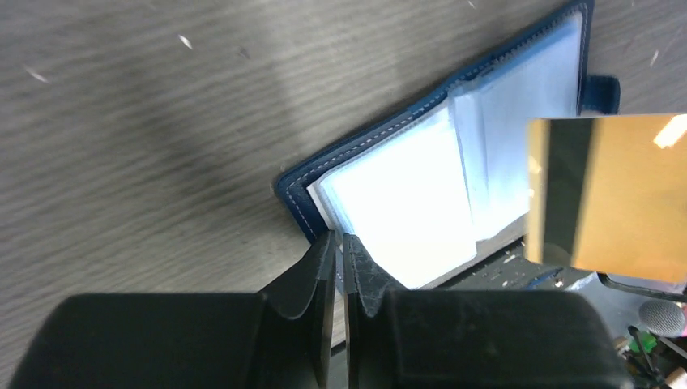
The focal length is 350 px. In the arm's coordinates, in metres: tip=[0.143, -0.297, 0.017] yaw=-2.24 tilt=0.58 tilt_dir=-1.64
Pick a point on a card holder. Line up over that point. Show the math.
Card holder: at (309, 194)
Going straight down, the gripper lands at: (331, 232)
Offset right in the picture ~ -0.011 m
Offset up in the picture ~ 0.026 m
Picture right, in the arm's axes = (cos(yaw), sin(yaw)) = (cos(-2.24), sin(-2.24)) = (-0.620, -0.784)
Picture up, in the arm's axes = (-sin(yaw), cos(yaw)) = (0.784, -0.620)
Move = offset right * picture right + offset up * picture up = -0.011 * (-0.620, -0.784) + 0.026 * (0.784, -0.620) = (0.027, -0.007) m
Goal = tip + move = (0.143, -0.297) + (0.027, -0.007) = (0.170, -0.304) m
Distance to move = sqrt(0.027**2 + (-0.007)**2) = 0.028 m
Lined up before moving (within 0.02 m)? 0.028 >= 0.02, so no
